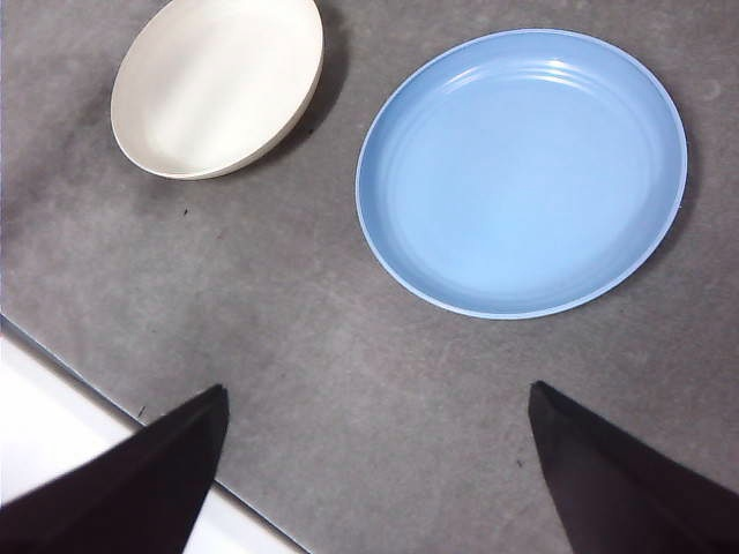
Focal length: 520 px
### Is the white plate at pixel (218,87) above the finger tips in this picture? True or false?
true

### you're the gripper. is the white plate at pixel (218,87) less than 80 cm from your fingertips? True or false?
true

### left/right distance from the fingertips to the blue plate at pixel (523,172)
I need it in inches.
3.8 in right

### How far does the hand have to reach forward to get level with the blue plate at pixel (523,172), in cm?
24.2 cm

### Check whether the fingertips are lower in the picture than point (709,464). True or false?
false

